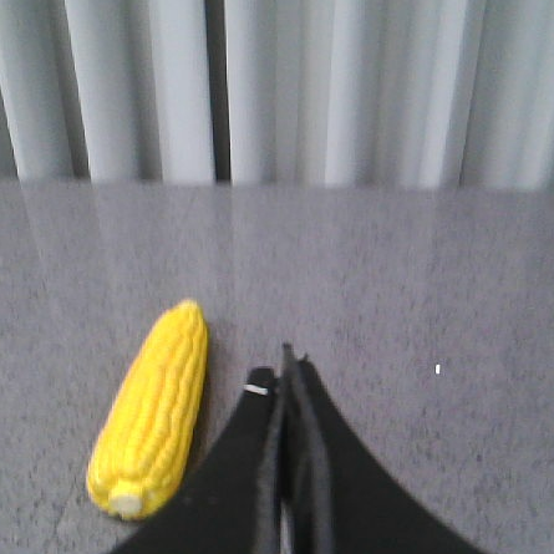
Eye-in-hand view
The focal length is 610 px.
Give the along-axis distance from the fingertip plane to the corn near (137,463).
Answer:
The corn near (137,463): 6.2 inches.
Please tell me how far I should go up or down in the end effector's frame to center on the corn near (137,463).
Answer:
It's 5.7 inches down.
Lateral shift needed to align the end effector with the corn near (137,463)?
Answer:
About 2.9 inches left.
